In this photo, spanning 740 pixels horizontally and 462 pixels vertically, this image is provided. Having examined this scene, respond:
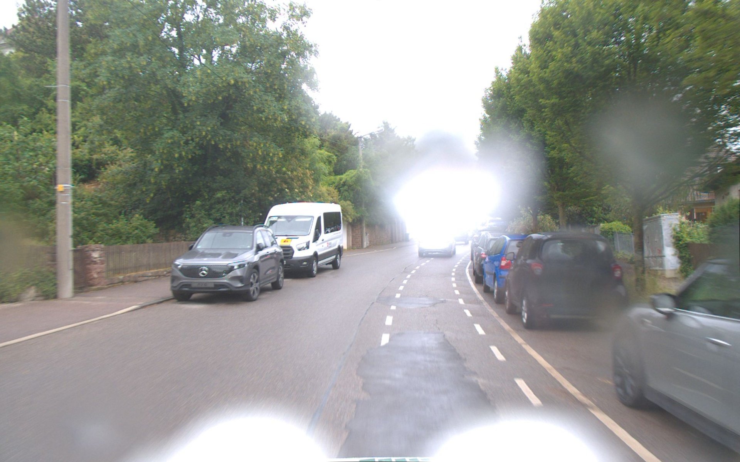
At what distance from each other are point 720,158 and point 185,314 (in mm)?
10327

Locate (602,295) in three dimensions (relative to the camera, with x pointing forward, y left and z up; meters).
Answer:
(9.92, -3.61, -1.04)

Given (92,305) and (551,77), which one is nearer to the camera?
(551,77)

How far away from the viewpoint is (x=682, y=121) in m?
10.9

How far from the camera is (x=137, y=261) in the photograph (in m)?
18.2

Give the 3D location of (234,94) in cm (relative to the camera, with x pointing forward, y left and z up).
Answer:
(2509, 570, 509)

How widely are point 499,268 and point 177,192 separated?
1769 centimetres

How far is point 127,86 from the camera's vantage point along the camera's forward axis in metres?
25.1

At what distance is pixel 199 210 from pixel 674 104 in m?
19.7

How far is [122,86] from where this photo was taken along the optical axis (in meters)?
24.1

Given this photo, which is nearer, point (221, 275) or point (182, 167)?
point (221, 275)

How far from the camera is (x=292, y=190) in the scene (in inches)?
1157

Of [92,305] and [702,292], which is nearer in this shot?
[702,292]

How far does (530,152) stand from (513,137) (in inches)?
28.6

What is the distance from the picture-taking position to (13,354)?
8.04 m

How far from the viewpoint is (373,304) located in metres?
13.3

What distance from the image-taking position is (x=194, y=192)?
26.0m

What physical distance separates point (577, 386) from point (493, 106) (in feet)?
50.7

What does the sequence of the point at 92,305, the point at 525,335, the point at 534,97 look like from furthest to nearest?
the point at 534,97, the point at 92,305, the point at 525,335

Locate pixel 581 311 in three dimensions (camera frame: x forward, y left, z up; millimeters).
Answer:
(9902, -3266, -1275)

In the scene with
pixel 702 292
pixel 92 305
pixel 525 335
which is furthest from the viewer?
pixel 92 305

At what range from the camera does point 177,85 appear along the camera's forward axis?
82.8ft

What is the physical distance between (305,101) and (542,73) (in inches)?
707
